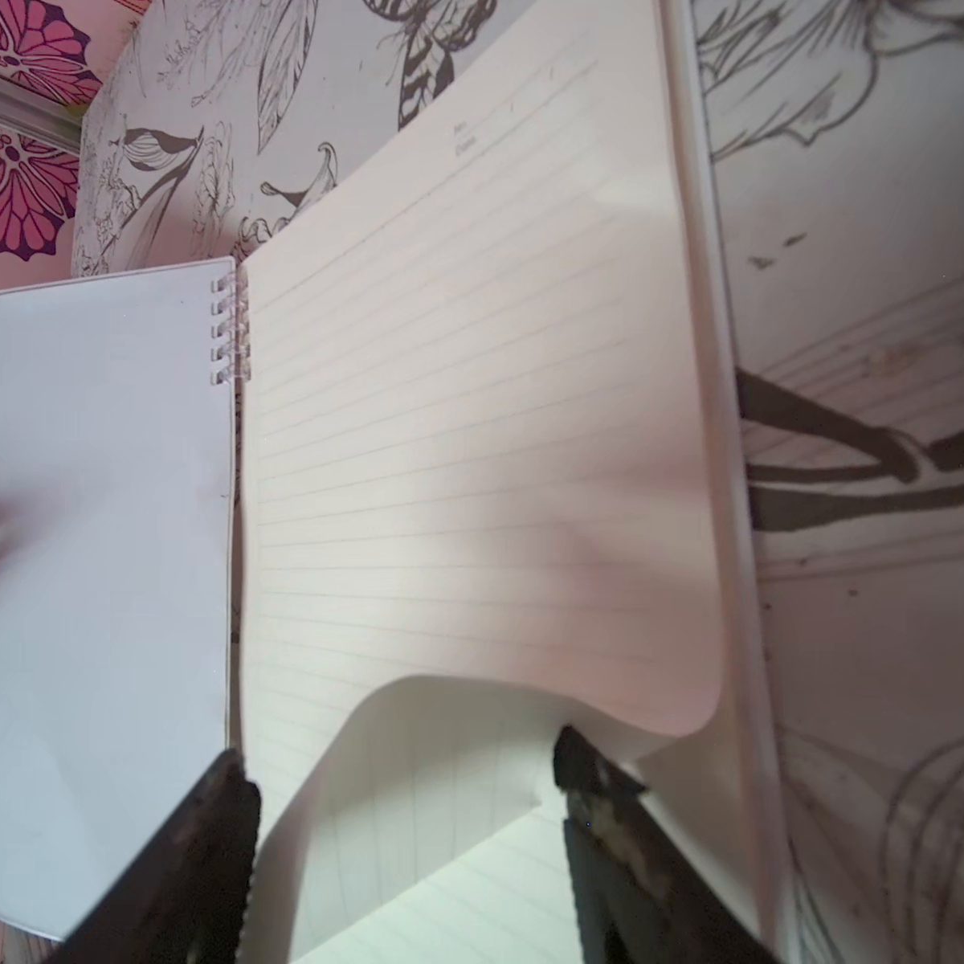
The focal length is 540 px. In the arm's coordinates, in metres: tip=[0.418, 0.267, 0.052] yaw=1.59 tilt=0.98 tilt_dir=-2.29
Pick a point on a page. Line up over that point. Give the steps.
Page: at (479, 507)
Where the gripper would land: (509, 744)
Error right in the image ≈ -0.013 m
Error up in the image ≈ 0.048 m
Image right, in the arm's axes = (cos(yaw), sin(yaw)) = (cos(1.59), sin(1.59)) = (-0.019, 1.000)
Image up, in the arm's axes = (-sin(yaw), cos(yaw)) = (-1.000, -0.019)
Move = error right · image right + error up · image up = -0.013 · (-0.019, 1.000) + 0.048 · (-1.000, -0.019) = (-0.048, -0.014) m
Target = tip + move = (0.418, 0.267) + (-0.048, -0.014) = (0.370, 0.253) m
Distance to move = √((-0.048)² + (-0.014)²) = 0.050 m
Lined up before moving (within 0.02 m)? 0.050 ≥ 0.02, so no
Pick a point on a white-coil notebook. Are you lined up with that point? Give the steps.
White-coil notebook: at (463, 336)
Where the gripper would land: (509, 744)
Error right in the image ≈ -0.015 m
Error up in the image ≈ 0.089 m
Image right, in the arm's axes = (cos(yaw), sin(yaw)) = (cos(1.59), sin(1.59)) = (-0.019, 1.000)
Image up, in the arm's axes = (-sin(yaw), cos(yaw)) = (-1.000, -0.019)
Move = error right · image right + error up · image up = -0.015 · (-0.019, 1.000) + 0.089 · (-1.000, -0.019) = (-0.089, -0.017) m
Target = tip + move = (0.418, 0.267) + (-0.089, -0.017) = (0.329, 0.250) m
Distance to move = √((-0.089)² + (-0.017)²) = 0.091 m
Lined up (within 0.02 m)? 0.091 ≥ 0.02, so no
